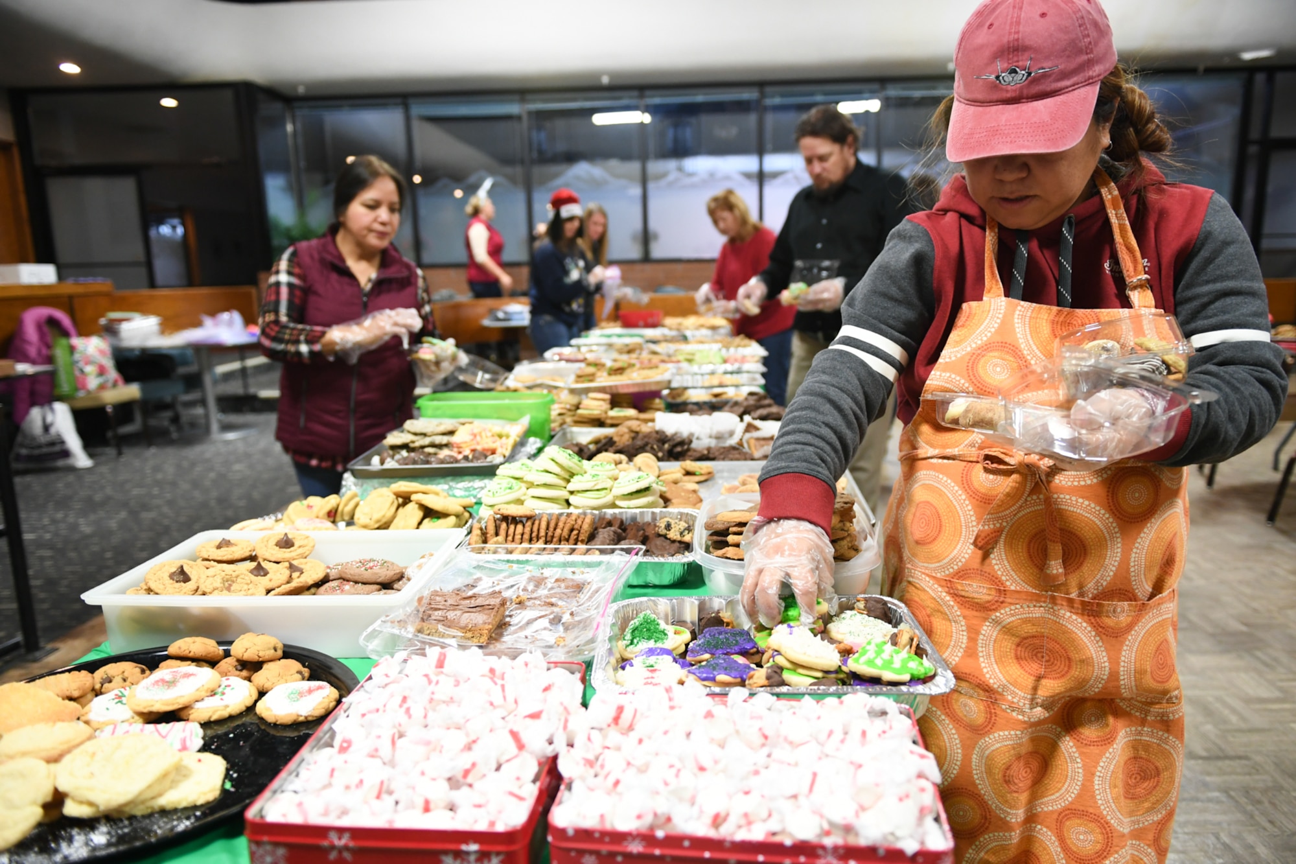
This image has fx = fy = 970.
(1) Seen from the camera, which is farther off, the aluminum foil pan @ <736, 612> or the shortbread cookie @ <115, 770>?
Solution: aluminum foil pan
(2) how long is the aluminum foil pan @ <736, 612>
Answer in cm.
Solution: 31.1
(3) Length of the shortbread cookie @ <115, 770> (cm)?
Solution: 9.0
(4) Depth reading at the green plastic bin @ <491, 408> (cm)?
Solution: 177.0
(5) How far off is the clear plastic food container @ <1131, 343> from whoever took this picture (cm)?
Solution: 79.1
